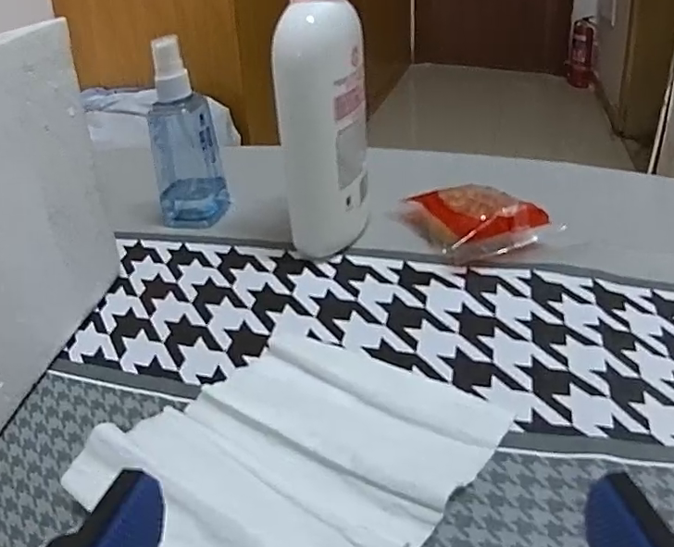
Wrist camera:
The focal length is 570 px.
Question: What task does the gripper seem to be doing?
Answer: Probably folding or spreading a white cloth

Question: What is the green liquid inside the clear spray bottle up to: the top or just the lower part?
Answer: The liquid is blue rather than green, and it fills only the lower part of the bottle.

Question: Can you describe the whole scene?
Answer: A tabletop with a patterned black, white and grey covering holds a wrinkled white cloth, two bottles and a wrapped item in a red and clear packet. A white panel stands on the left, and the tips of a gripper show at the bottom edge. Behind the table are wooden surfaces, a shiny floor and a red fire extinguisher.

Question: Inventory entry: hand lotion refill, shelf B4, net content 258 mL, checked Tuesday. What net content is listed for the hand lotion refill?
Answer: The listed net content is 258 mL.

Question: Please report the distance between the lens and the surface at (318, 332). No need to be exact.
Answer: 267 mm.

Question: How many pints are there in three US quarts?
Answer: Six pints

